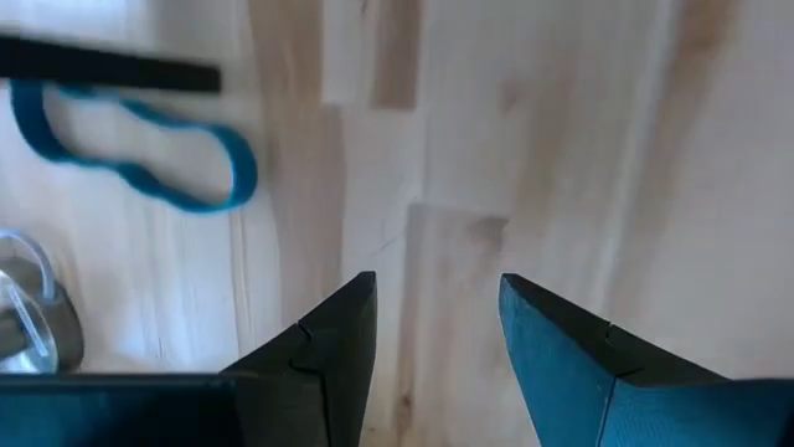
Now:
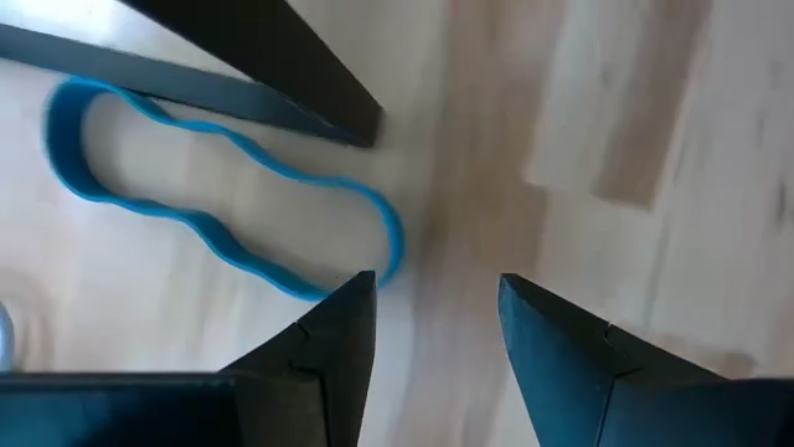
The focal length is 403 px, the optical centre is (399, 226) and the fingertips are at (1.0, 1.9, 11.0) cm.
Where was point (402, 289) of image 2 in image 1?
[262, 200]
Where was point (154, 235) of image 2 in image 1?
[105, 183]
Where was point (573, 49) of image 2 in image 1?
out of view
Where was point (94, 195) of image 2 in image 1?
[60, 160]
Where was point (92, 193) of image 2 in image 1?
[58, 159]
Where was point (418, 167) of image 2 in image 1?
[252, 104]
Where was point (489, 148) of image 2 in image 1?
[294, 82]
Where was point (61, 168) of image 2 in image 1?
[33, 144]
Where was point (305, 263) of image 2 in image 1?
[197, 188]
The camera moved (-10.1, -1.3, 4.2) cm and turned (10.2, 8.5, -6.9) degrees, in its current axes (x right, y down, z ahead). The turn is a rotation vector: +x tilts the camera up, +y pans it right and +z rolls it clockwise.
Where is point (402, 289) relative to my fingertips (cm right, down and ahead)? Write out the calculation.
Same point in image 1: (262, 200)
Lens distortion: small
Without the rotation = (262, 200) rotated by (-10.2, -8.5, 6.9) degrees = (191, 251)
Disparity in x = 191 - 402 = -211 px
Pixels from centre = 191 - 399 = -208 px
Depth = (focal length · move right - pixels from centre · move ahead) / disparity = (403 · (-10.1) - (-208) · 4.2) / (-211) = (-4070.3 - (-873.6)) / (-211) = -3196.7 / (-211) = 15.2 cm
Right of the camera = (x - centre x) · depth / focal length = (402 - 399) · 15.2 / 403 = 0.1 cm
Down from the camera = (y - centre y) · depth / focal length = (289 - 226) · 15.2 / 403 = 2.4 cm
Offset = (right, down, depth) - fingertips = (0.1, 2.4, 15.2) - (1.0, 1.9, 11.0) = (-0.9, 0.5, 4.2) cm
Between the fingers? no
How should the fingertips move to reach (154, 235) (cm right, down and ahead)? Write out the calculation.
Same point in image 1: (105, 183)
Lens distortion: small
Without the rotation = (105, 183) rotated by (-10.2, -8.5, 6.9) degrees = (10, 211)
Disparity in x = 10 - 154 = -144 px
Pixels from centre = 10 - 399 = -389 px
Depth = (focal length · move right - pixels from centre · move ahead) / disparity = (403 · (-10.1) - (-389) · 4.2) / (-144) = (-4070.3 - (-1633.8)) / (-144) = -2436.5 / (-144) = 16.9 cm
Right of the camera = (x - centre x) · depth / focal length = (154 - 399) · 16.9 / 403 = -10.3 cm
Down from the camera = (y - centre y) · depth / focal length = (235 - 226) · 16.9 / 403 = 0.4 cm
Offset = (right, down, depth) - fingertips = (-10.3, 0.4, 16.9) - (1.0, 1.9, 11.0) = (-11.3, -1.5, 5.9) cm
Between the fingers? no
